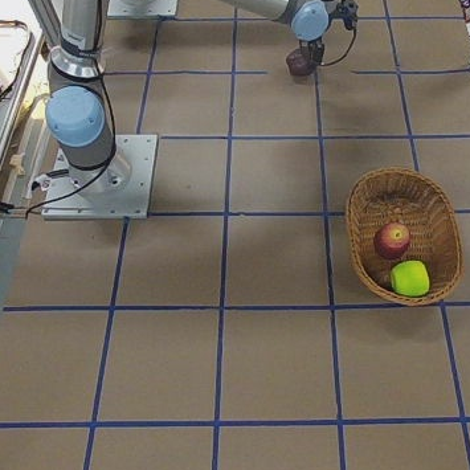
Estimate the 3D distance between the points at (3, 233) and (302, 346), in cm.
163.2
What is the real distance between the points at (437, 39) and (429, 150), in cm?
44.7
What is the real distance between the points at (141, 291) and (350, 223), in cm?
49.1
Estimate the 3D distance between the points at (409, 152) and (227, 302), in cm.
61.5
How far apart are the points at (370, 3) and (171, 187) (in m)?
0.921
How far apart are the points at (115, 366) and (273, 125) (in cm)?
72.8
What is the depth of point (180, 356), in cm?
100.9
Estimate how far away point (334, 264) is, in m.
1.115
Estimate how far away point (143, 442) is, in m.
0.931
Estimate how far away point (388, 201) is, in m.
1.182
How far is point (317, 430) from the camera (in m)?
0.937
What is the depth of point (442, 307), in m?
1.059
